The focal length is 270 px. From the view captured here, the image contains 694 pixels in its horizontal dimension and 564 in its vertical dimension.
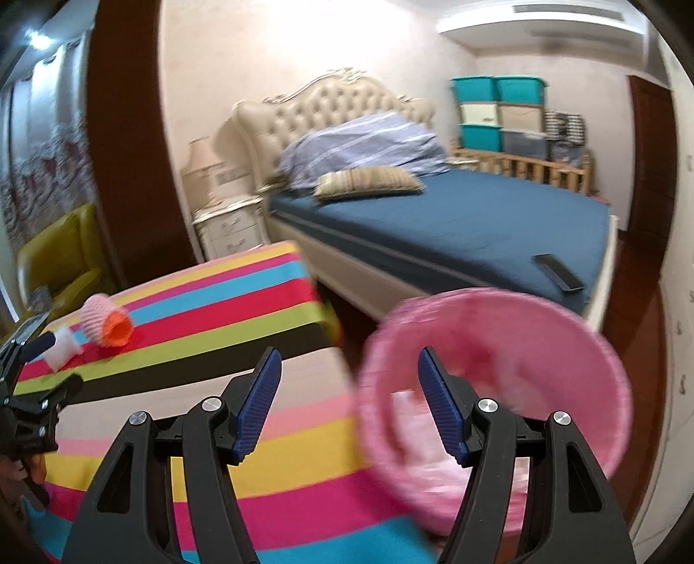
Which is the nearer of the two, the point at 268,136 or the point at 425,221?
the point at 425,221

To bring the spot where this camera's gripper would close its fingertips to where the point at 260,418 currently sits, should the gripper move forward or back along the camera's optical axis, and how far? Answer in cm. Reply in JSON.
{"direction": "back", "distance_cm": 4.5}

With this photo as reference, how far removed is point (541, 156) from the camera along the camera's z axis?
206.0 cm

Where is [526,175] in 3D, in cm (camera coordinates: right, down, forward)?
(196.7, -123.7, 230.5)

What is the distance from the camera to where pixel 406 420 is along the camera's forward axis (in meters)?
0.199

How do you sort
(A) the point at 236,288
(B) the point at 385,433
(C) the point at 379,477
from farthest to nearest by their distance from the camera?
(A) the point at 236,288, (B) the point at 385,433, (C) the point at 379,477

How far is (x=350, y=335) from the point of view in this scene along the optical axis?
1.291m

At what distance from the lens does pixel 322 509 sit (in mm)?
126

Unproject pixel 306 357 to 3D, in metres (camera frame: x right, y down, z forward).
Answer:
(-0.042, 0.069, 0.251)

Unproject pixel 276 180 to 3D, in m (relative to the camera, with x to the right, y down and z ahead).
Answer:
(-0.558, -0.808, 1.873)

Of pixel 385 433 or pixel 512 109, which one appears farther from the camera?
pixel 512 109

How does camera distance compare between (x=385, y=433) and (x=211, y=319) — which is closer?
(x=385, y=433)

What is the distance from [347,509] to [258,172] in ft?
6.860

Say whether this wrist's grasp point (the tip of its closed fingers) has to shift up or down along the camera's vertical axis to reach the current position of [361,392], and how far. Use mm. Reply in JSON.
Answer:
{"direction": "down", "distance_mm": 42}

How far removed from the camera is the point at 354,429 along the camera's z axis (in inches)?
7.08

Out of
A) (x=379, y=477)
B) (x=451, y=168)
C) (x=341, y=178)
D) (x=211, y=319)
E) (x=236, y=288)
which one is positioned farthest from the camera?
(x=451, y=168)

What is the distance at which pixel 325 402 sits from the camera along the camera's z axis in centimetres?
20.4

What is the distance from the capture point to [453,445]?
6.7 cm

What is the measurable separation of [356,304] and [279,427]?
3.458 ft

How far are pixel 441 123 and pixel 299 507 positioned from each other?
11.517 ft

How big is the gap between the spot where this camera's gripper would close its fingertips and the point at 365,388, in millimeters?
72

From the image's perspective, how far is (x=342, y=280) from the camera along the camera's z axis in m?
1.278

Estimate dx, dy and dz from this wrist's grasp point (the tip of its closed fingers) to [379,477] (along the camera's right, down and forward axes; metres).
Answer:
(0.017, 0.079, 0.001)

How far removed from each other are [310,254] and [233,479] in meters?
1.392

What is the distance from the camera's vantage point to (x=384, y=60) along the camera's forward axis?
201.4cm

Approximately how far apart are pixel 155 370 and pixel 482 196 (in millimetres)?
1411

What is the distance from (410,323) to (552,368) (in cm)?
17.9
